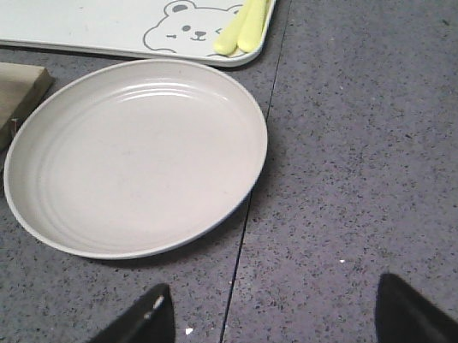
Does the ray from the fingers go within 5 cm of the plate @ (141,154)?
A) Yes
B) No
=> B
